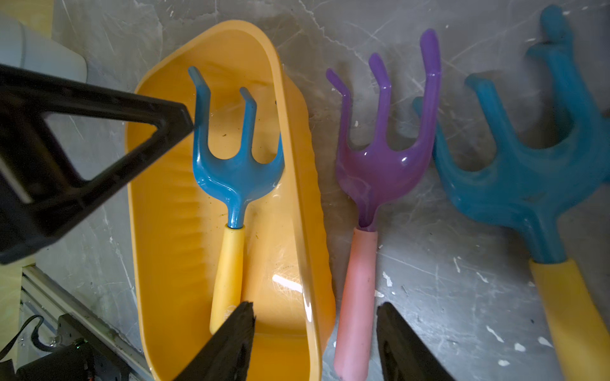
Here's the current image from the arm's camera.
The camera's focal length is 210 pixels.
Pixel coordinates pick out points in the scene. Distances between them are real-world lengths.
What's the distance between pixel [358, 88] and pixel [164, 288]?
about 238 mm
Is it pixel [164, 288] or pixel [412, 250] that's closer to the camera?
pixel [412, 250]
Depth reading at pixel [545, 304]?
about 118 mm
